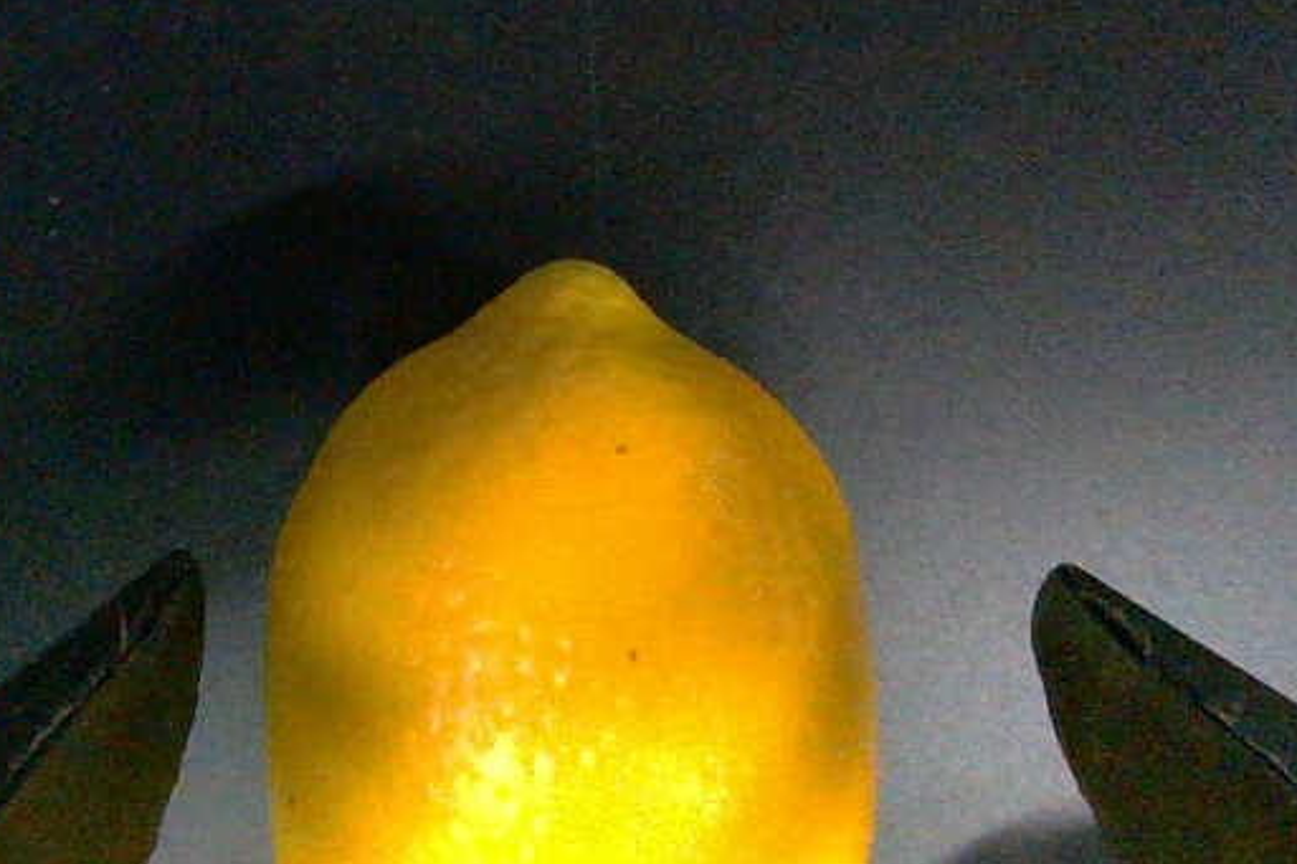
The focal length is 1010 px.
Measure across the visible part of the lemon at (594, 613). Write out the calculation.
Real span ≈ 5.6 cm
Edges: (269, 613), (865, 613)
Apparent span = 865 - 269 = 596 px
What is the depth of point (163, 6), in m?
0.14
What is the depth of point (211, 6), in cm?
14.1
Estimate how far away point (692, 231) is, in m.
0.14
